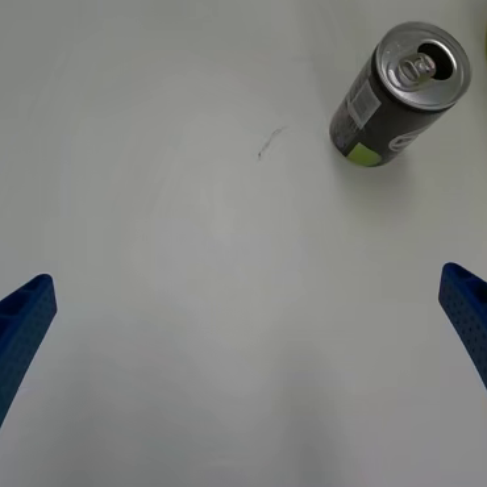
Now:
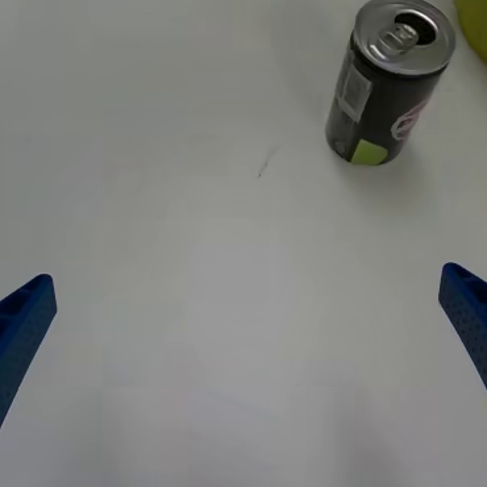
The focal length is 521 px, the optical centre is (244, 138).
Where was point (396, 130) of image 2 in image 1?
[394, 145]
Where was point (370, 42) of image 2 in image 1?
[389, 67]
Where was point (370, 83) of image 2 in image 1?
[379, 102]
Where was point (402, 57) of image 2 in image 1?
[415, 88]
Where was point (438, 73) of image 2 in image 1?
[445, 109]
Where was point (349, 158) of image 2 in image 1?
[346, 154]
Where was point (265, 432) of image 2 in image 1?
[211, 376]
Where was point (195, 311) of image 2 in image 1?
[175, 261]
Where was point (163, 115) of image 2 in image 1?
[185, 72]
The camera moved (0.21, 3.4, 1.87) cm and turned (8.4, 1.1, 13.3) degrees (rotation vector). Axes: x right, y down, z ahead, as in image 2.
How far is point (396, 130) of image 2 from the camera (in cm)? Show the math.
Match in image 1: (394, 145)
Lens distortion: small
With the camera's turn undone = (394, 145) rotated by (-8.4, -1.1, -13.3) degrees = (391, 187)
Parallax in y = 187 − 130 = 57 px
Pixels from centre = 187 − 138 = 49 px
Depth = (focal length × move down − pixels from centre × move ahead) / parallax = (521 × 3.4 − 49 × 1.87) / 57 = (1771.4 − 91.63) / 57 = 1679.77 / 57 = 29.5 cm
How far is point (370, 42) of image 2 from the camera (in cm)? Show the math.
Match in image 1: (389, 67)
Lens distortion: small
With the camera's turn undone = (389, 67) rotated by (-8.4, -1.1, -13.3) degrees = (365, 114)
Parallax in y = 114 − 42 = 72 px
Pixels from centre = 114 − 138 = -24 px
Depth = (focal length × move down − pixels from centre × move ahead) / parallax = (521 × 3.4 − (-24) × 1.87) / 72 = (1771.4 − (-44.88)) / 72 = 1816.28 / 72 = 25.2 cm
